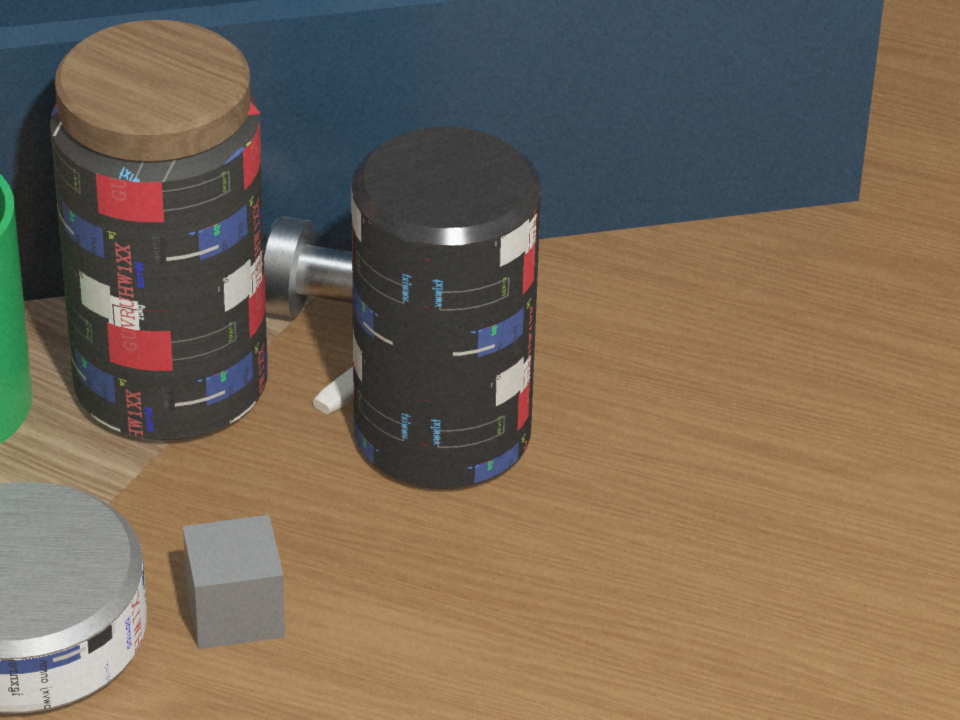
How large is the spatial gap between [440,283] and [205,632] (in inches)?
5.71

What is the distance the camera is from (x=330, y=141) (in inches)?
47.37

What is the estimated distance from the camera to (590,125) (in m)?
1.225

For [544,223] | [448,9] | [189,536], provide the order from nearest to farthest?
[189,536] → [448,9] → [544,223]

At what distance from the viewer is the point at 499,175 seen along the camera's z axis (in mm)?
1090

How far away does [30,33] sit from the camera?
1151mm

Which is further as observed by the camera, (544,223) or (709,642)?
(544,223)

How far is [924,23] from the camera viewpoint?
1.378 metres

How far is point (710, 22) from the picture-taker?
1205mm

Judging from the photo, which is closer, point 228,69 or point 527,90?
point 228,69

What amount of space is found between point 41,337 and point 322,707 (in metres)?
0.222

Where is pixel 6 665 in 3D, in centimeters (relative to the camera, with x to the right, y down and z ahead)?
(-15.7, 10.1, 103.8)

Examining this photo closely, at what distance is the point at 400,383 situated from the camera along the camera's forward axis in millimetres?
1113

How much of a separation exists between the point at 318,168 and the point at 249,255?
96mm

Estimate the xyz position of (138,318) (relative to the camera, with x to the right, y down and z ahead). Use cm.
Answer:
(-12.2, -1.5, 111.7)

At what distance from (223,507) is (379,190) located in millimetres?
138

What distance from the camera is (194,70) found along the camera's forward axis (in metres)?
1.092

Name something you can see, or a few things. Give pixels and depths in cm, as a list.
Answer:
- jar [161, 228]: 109.0 cm
